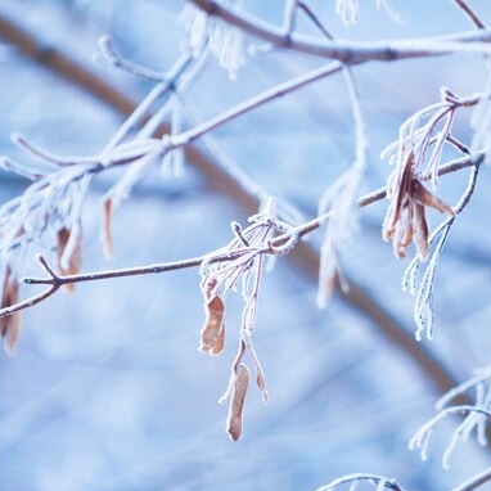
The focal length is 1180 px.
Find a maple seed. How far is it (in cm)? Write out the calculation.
Pixel: (410, 212)
Opposite edges: (402, 257), (411, 153)
Apparent span = √((411 - 402)² + (257 - 153)²) = 104 px
Physical span ≈ 4.0 cm
Distance = focal length · physical span / apparent span = 1180 · 4.0 / 104 = 45.4 cm
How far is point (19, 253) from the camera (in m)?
0.597
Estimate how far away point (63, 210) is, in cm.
59.7
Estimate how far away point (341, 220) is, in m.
0.427
